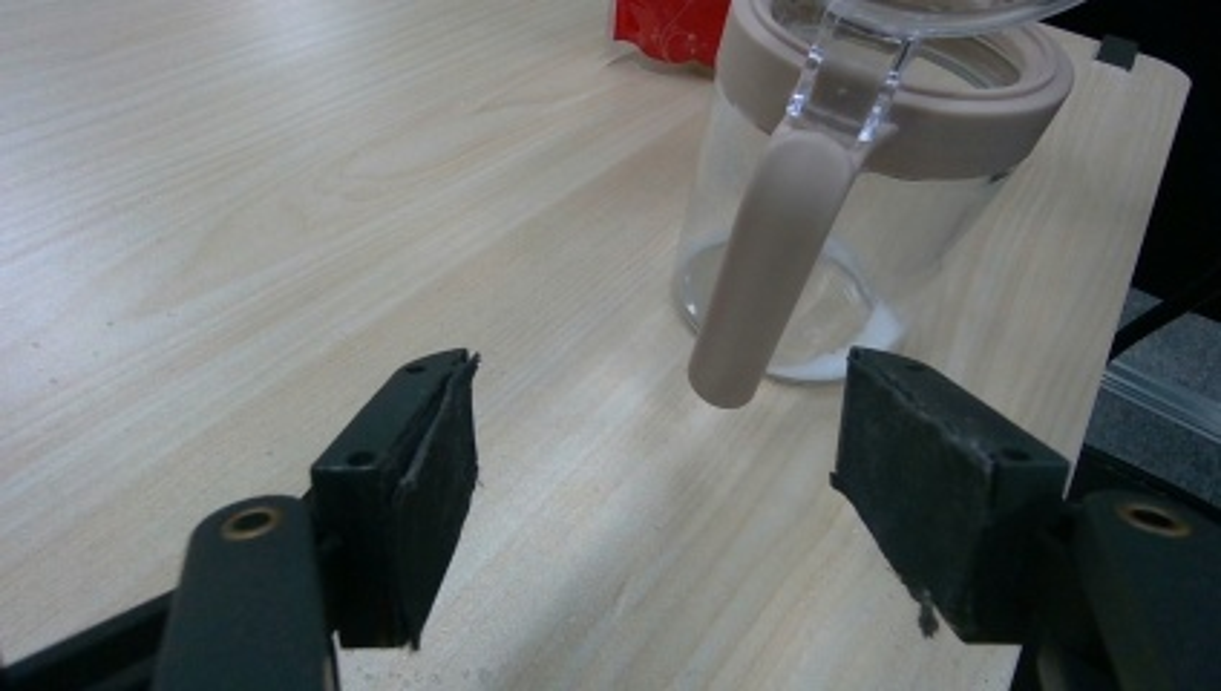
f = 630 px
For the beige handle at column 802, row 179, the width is 1.6 centimeters.
